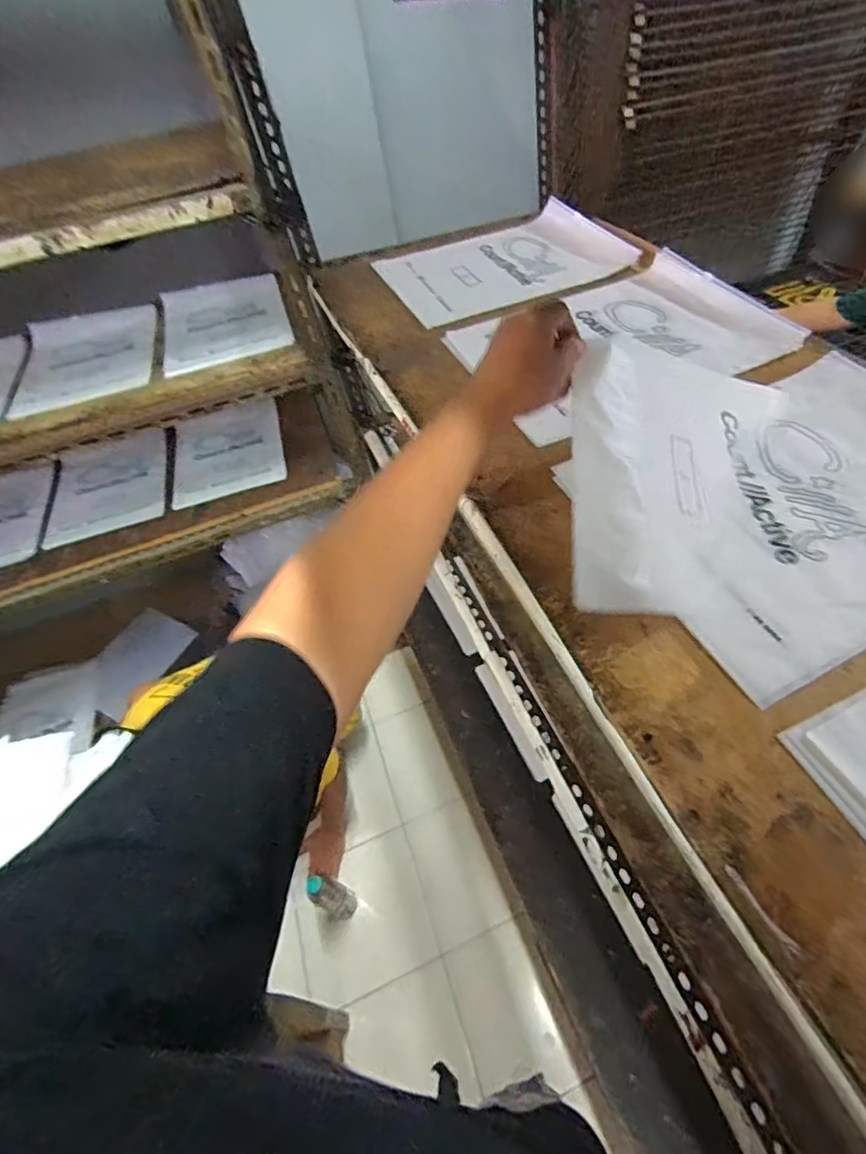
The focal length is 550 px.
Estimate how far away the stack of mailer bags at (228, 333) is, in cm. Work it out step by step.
Opposite edges: (163, 339), (286, 310)
True size ≈ 30.1 cm
Size in pixels = sqrt((286 - 163)^2 + (339 - 310)^2) = 126 px
Depth = focal length * true size / size in pixels = 550 * 30.1 / 126 = 131.4 cm
